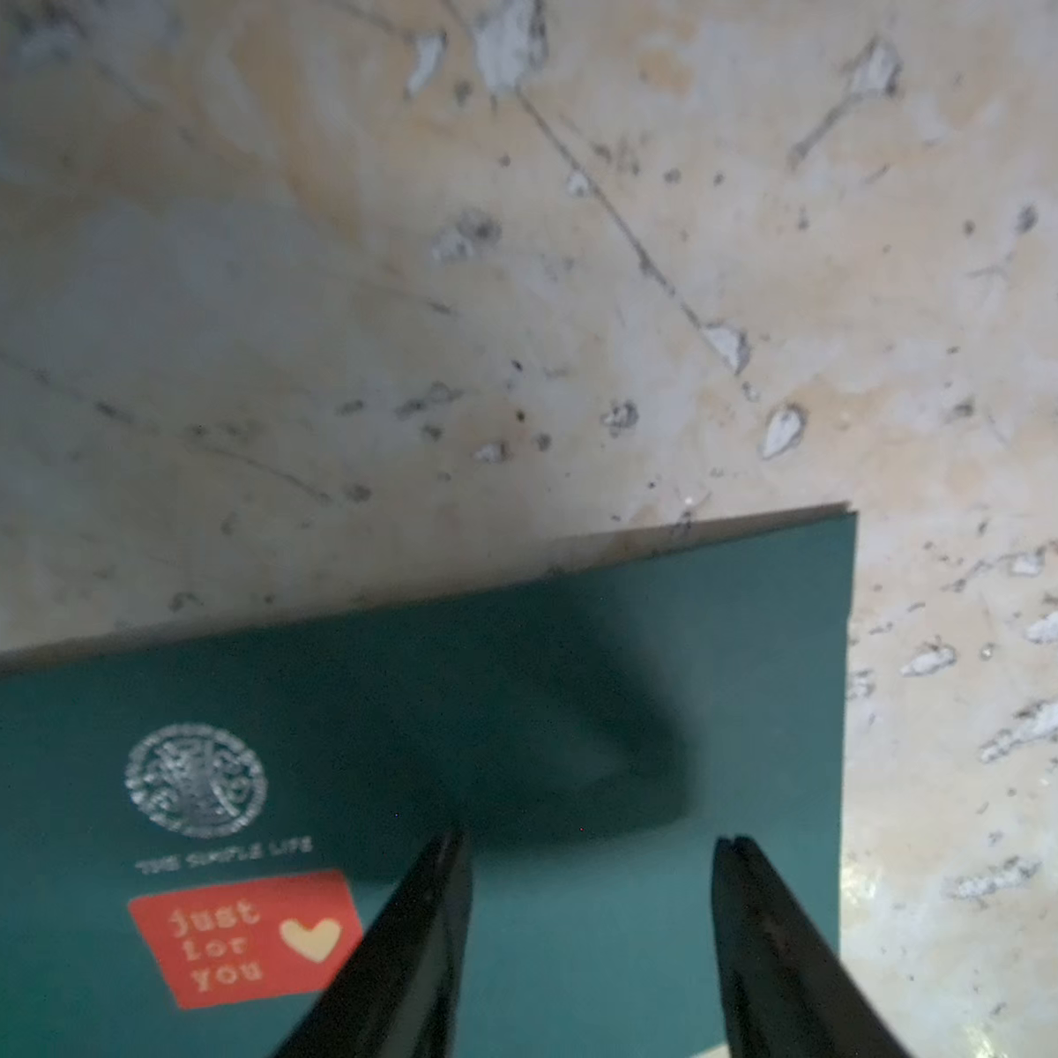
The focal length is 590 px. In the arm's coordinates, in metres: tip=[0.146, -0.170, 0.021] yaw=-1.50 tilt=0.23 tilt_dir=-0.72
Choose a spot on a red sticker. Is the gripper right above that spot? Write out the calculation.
Red sticker: at (247, 941)
Spot straight below the gripper: (592, 808)
Offset right in the image ~ -0.062 m
Offset up in the image ~ -0.021 m
Image right, in the arm's axes = (cos(yaw), sin(yaw)) = (cos(-1.50), sin(-1.50)) = (0.071, -0.997)
Image up, in the arm's axes = (-sin(yaw), cos(yaw)) = (0.997, 0.071)
Move = offset right * image right + offset up * image up = -0.062 * (0.071, -0.997) + (-0.021) * (0.997, 0.071) = (-0.025, 0.060) m
Goal = tip + move = (0.146, -0.170) + (-0.025, 0.060) = (0.121, -0.110) m
Length of the move = sqrt((-0.025)**2 + 0.060**2) = 0.065 m
Lined up (within 0.02 m)? 0.065 >= 0.02, so no
